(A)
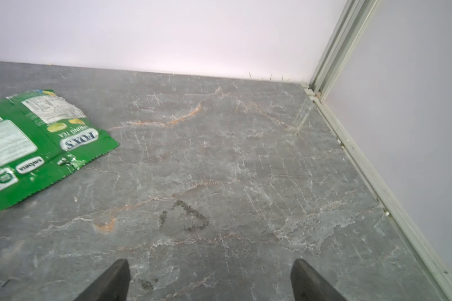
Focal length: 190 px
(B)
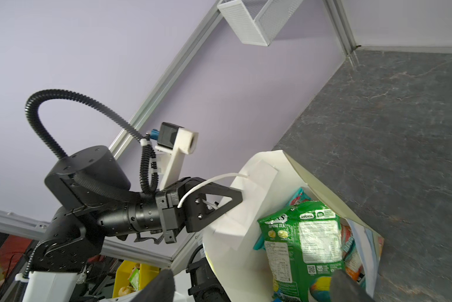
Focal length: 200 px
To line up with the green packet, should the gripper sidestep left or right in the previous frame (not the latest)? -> Left
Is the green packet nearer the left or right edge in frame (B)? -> Right
